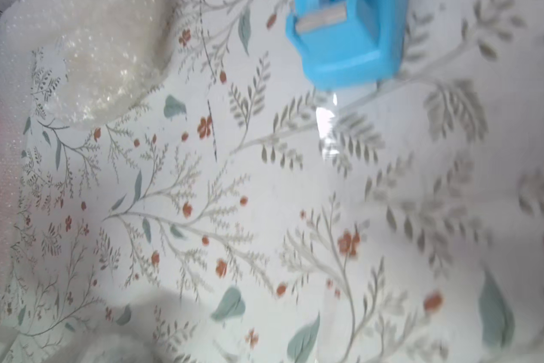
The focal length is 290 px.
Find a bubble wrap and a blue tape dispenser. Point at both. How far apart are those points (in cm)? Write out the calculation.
Bubble wrap: at (100, 11), depth ~ 22.6 cm
Blue tape dispenser: at (344, 26), depth ~ 12.4 cm
Offset across the image ~ 19.3 cm
Depth offset = 22.6 - 12.4 = 10.2 cm
Total distance = sqrt(offset across the image**2 + depth offset**2) = sqrt(19.3**2 + 10.2**2) = 21.8 cm
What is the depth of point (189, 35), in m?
0.238
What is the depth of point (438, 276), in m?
0.133
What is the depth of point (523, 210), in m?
0.118
